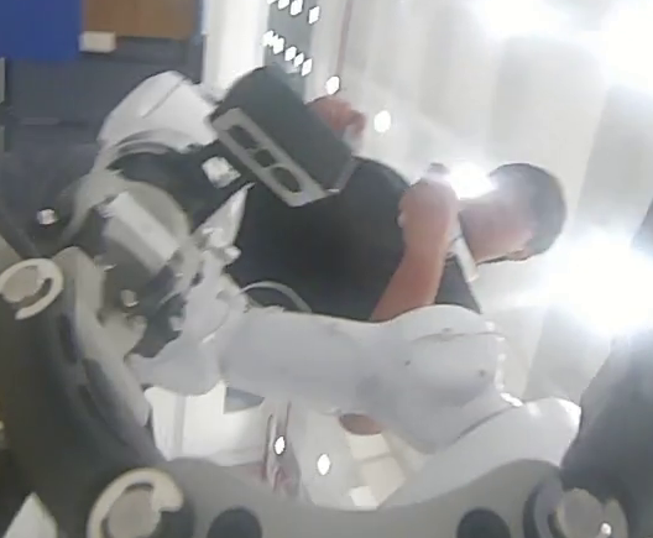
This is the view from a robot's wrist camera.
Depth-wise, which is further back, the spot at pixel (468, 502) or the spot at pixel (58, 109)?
spot at pixel (58, 109)
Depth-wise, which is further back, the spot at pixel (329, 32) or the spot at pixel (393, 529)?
spot at pixel (329, 32)
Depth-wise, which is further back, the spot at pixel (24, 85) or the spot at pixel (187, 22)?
spot at pixel (24, 85)
